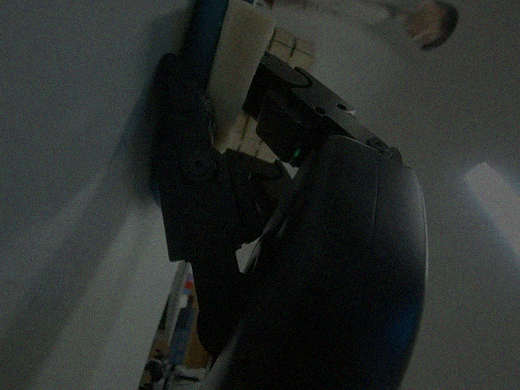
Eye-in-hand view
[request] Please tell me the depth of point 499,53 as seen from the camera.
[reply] 219.9 cm.
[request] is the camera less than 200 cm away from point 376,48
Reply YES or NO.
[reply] NO.
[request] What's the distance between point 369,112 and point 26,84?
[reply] 384.5 cm.
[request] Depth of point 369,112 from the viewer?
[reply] 334.1 cm.
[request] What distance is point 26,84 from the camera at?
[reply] 4.2 cm.
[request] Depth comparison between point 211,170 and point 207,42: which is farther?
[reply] Point 207,42.
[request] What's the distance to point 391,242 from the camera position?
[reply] 5.8 cm.
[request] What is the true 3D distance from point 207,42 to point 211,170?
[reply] 5.8 cm.
